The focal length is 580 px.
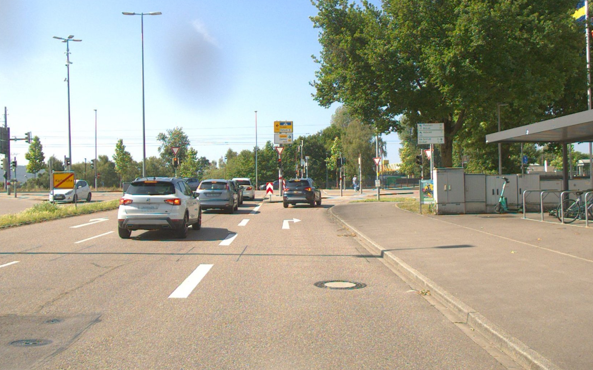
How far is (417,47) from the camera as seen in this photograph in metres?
21.7

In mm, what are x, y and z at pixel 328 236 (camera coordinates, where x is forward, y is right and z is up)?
(15813, 858, -1347)

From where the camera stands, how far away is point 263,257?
1160 centimetres

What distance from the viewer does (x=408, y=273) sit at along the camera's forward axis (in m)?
9.66

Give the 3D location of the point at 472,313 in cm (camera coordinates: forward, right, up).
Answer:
(645, 195, -136)

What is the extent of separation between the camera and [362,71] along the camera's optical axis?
76.4ft

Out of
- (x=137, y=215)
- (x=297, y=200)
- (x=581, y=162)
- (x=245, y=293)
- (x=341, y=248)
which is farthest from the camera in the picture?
(x=581, y=162)

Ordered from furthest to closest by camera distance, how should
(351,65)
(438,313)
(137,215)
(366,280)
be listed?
(351,65), (137,215), (366,280), (438,313)

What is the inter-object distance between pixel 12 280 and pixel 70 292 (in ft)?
4.86

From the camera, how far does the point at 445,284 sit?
8059 mm

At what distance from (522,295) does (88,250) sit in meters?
9.16

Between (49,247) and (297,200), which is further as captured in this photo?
(297,200)

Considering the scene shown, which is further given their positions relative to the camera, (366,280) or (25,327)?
(366,280)

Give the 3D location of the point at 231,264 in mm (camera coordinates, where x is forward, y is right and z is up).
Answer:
(10631, -1179, -1380)

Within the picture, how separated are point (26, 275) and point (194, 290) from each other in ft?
10.4

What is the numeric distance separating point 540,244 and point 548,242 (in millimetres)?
285

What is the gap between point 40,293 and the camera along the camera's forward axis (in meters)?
7.93

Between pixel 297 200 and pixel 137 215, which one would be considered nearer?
pixel 137 215

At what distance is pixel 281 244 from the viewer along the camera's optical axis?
14097 millimetres

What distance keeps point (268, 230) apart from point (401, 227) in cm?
408

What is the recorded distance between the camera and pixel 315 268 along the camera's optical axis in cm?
1005

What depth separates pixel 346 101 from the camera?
2515 centimetres

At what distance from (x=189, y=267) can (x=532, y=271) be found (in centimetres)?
563
